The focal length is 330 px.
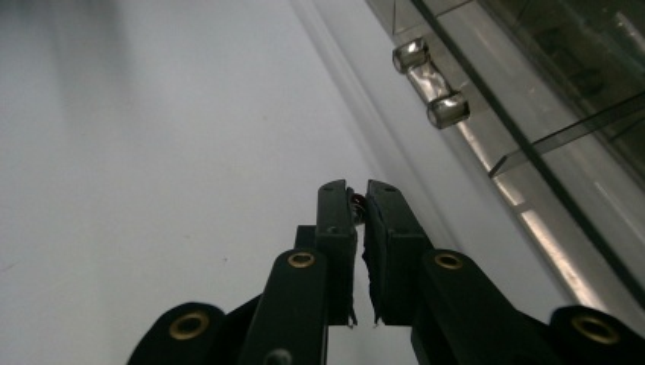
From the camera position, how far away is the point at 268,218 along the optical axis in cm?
15.3

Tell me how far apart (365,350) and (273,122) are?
0.375ft

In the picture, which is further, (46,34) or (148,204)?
(46,34)

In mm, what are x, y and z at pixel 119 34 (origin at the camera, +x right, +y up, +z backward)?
(-130, 95, -211)

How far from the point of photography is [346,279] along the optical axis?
2.95 inches

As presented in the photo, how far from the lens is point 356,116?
0.167 m

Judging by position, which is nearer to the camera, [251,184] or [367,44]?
[251,184]

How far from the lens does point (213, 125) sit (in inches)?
6.93

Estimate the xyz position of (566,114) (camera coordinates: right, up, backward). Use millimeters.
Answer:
(114, 31, -153)

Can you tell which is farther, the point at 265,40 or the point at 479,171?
the point at 265,40

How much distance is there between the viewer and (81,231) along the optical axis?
0.163 metres

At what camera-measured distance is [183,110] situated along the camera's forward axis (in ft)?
0.598

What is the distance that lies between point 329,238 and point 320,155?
8.9 cm

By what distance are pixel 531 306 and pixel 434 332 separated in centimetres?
8.7

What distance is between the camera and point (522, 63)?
0.543 feet

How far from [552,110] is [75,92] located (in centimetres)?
26.1

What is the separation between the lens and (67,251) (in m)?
0.160

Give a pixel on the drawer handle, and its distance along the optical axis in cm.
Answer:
(431, 81), 11.5 cm
